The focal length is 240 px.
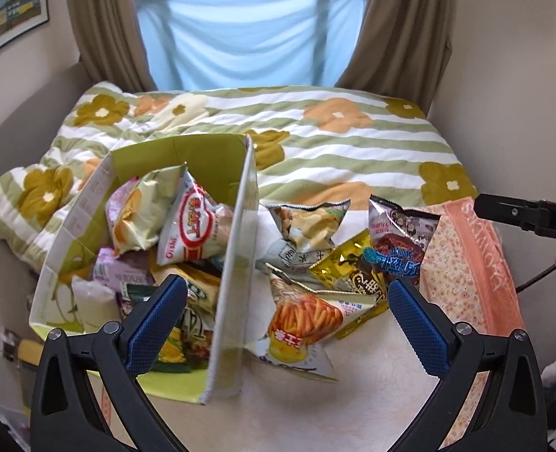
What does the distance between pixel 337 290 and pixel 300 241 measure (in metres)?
0.083

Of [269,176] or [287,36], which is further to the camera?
[287,36]

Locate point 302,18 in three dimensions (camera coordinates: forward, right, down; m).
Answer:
(1.008, 0.130, -1.225)

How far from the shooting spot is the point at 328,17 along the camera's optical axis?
39.32 inches

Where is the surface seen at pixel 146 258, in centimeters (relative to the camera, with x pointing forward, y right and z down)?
(28.0, -17.5, 4.4)

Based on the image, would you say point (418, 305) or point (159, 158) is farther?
point (159, 158)

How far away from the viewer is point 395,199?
67.3 cm

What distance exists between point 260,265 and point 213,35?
140.2 centimetres

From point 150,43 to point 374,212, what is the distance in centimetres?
160.0

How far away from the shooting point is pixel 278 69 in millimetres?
1226

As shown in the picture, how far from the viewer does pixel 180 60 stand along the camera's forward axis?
1.120m

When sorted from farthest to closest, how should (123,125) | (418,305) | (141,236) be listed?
1. (123,125)
2. (141,236)
3. (418,305)

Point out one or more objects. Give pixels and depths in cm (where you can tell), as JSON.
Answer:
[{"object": "green-and-white cardboard box", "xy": [236, 251]}, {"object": "striped floral quilt", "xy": [347, 142], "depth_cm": 86.7}, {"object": "gold bag", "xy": [347, 267], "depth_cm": 28.0}, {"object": "silver-purple bag", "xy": [401, 240], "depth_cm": 30.3}, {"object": "chips bag", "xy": [312, 224], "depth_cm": 32.4}, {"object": "white-and-red Oishi bag", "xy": [196, 228], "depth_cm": 27.2}]

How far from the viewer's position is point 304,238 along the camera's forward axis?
1.034ft

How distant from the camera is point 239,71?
3.959 ft

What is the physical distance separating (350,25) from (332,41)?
0.552 ft

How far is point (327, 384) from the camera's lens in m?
0.230

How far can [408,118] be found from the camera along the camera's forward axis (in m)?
1.021
